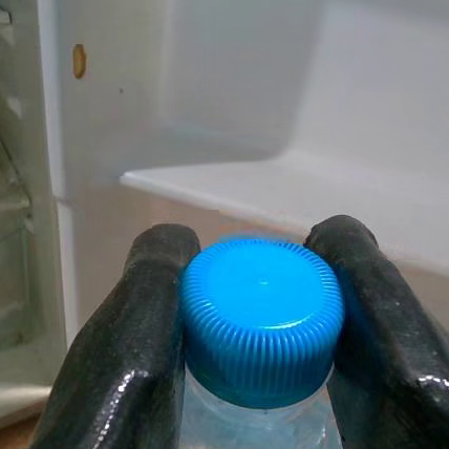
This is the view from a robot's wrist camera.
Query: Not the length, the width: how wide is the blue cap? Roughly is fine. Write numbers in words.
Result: Three centimetres.
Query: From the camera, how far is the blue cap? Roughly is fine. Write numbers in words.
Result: Seven centimetres.
